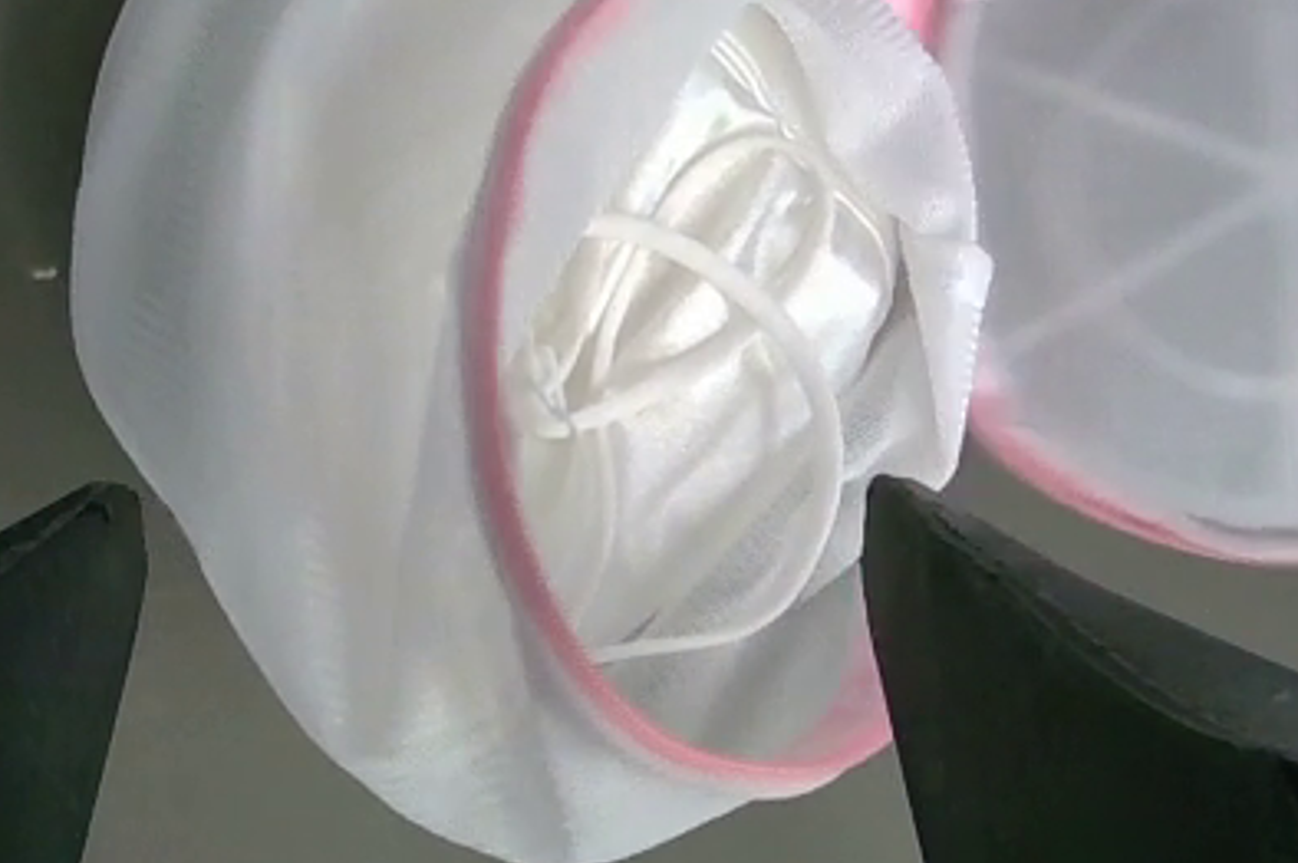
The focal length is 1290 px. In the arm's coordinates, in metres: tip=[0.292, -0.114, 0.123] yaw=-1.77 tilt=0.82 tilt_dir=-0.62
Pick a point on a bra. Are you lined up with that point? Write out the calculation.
Bra: pixel (736, 383)
Spot straight below the gripper: (397, 452)
Gap right in the picture ≈ 0.073 m
Gap up in the picture ≈ 0.001 m
Picture right, in the arm's axes = (cos(yaw), sin(yaw)) = (cos(-1.77), sin(-1.77)) = (-0.198, -0.980)
Picture up, in the arm's axes = (-sin(yaw), cos(yaw)) = (0.980, -0.198)
Move = gap right × picture right + gap up × picture up = 0.073 × (-0.198, -0.980) + 0.001 × (0.980, -0.198) = (-0.013, -0.072) m
Goal = tip + move = (0.292, -0.114) + (-0.013, -0.072) = (0.279, -0.186) m
Length of the move = √((-0.013)² + (-0.072)²) = 0.073 m
Lined up (within 0.02 m)? 0.073 ≥ 0.02, so no
